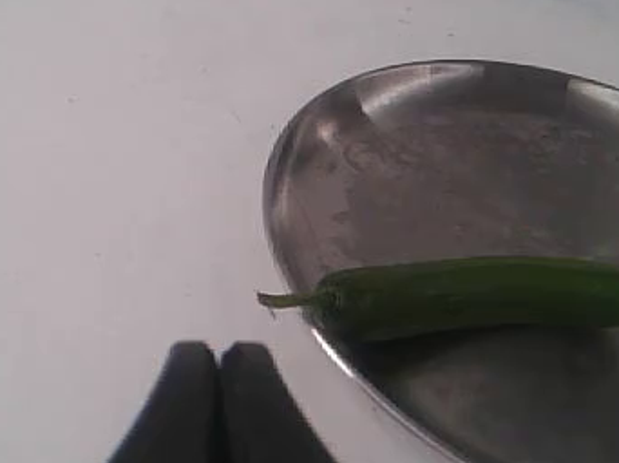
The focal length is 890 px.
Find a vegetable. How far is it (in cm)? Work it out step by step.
Position in the image: (482, 297)
Edges: (453, 258), (458, 332)
Apparent size = √((458 - 453)² + (332 - 258)²) = 74 px
Physical size ≈ 2.5 cm
Distance from the camera = focal length × physical size / apparent size = 890 × 2.5 / 74 = 30.1 cm
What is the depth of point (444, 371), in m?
0.297
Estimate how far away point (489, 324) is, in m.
0.310
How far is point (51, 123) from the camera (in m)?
0.377
